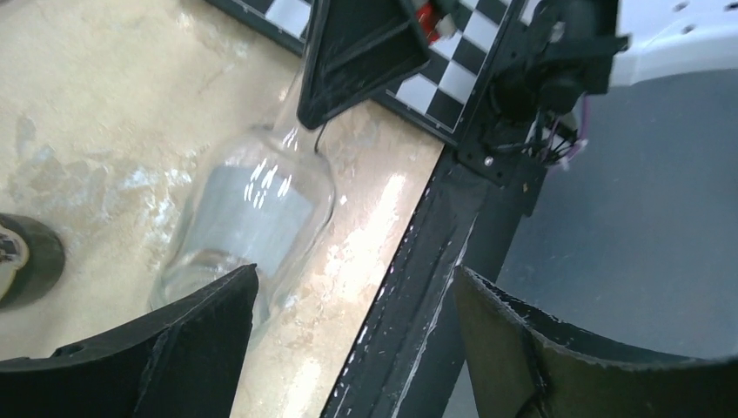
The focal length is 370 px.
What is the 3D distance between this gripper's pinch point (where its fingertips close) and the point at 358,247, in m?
0.22

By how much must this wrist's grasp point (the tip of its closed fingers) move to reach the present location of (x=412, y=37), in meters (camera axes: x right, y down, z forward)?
(0.027, -0.112, 0.040)

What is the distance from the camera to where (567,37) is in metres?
0.30

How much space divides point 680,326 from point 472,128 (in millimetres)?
370

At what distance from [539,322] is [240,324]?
0.10 m

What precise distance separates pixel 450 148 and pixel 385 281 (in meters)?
0.16

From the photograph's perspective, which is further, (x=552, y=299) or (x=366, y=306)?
(x=552, y=299)

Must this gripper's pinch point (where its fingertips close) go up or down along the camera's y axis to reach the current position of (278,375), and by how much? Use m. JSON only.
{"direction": "down", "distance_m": 0.124}

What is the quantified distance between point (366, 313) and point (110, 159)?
0.877ft

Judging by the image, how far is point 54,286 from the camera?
297 millimetres

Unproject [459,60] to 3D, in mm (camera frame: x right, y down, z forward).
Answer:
(91, -165, 404)

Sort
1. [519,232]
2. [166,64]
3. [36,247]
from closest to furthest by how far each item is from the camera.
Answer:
[36,247]
[166,64]
[519,232]

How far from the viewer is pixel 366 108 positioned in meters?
0.39

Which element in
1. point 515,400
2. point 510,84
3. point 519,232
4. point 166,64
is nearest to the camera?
point 515,400

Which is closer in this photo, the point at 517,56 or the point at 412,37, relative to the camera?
the point at 412,37

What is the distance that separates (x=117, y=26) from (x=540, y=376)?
0.42m

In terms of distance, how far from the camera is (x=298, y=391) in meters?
0.34

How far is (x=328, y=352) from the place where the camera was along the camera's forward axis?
353 mm

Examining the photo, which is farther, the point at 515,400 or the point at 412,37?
the point at 412,37

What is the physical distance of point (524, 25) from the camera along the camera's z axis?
43.7cm

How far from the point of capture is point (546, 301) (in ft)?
1.37

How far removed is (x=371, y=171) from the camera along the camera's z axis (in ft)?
1.26

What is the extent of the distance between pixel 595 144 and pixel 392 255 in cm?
29.9

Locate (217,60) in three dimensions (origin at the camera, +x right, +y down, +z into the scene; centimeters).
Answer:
(-14.9, -14.4, 35.2)

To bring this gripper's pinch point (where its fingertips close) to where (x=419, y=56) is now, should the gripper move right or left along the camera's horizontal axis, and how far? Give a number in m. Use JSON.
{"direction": "right", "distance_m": 0.031}

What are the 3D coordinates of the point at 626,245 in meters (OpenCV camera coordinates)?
(0.310, 0.040, 0.457)

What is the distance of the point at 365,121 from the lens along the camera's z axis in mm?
388
